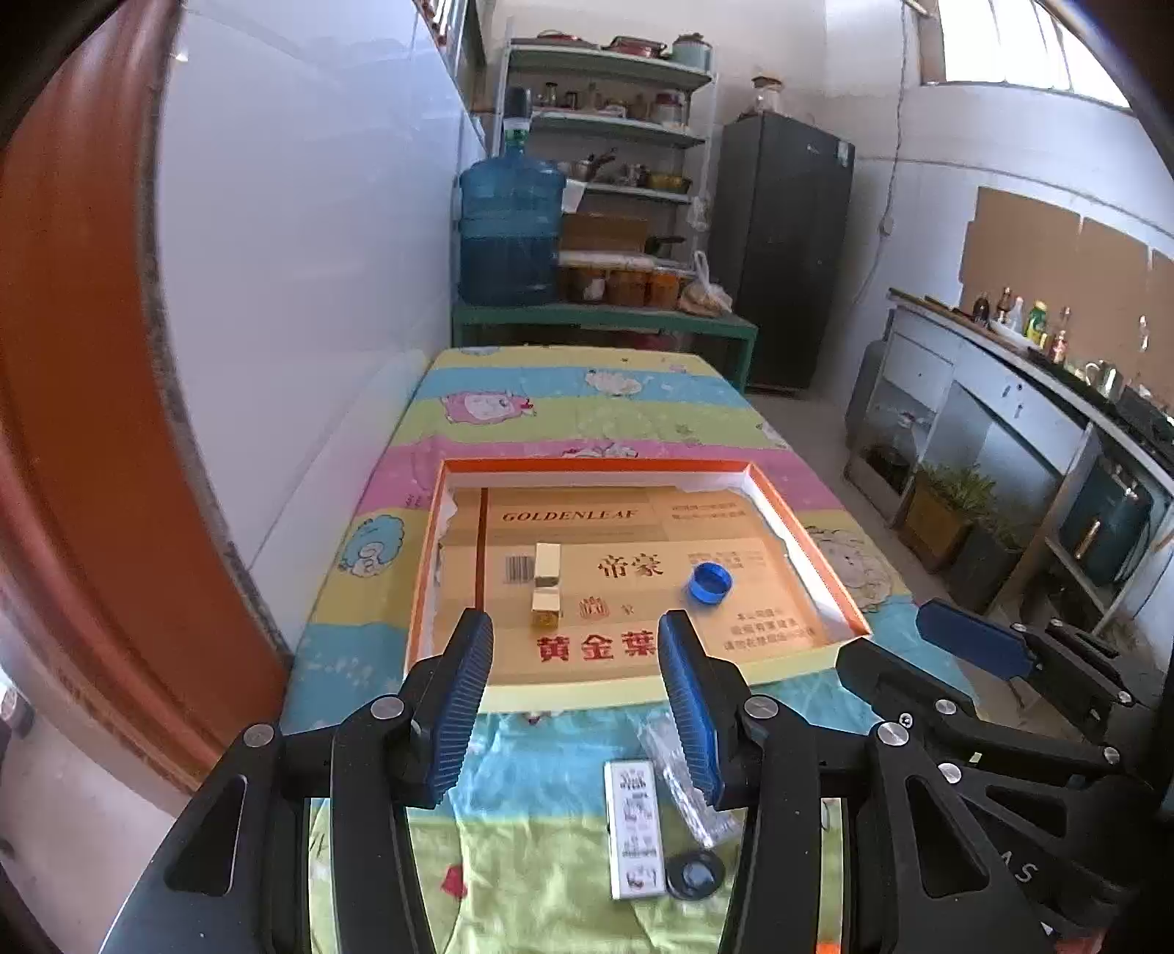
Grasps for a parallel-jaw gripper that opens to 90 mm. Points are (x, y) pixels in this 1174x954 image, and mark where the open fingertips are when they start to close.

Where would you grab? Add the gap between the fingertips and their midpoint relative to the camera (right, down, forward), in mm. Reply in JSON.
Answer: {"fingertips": [[519, 590], [572, 593]], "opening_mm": 37, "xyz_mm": [-22, 61, 311]}

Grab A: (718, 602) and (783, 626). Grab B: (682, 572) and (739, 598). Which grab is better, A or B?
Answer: B

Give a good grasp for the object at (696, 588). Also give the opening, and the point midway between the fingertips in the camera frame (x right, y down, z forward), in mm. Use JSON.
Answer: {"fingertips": [[677, 573], [742, 597]], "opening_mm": 52, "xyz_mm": [97, 61, 322]}

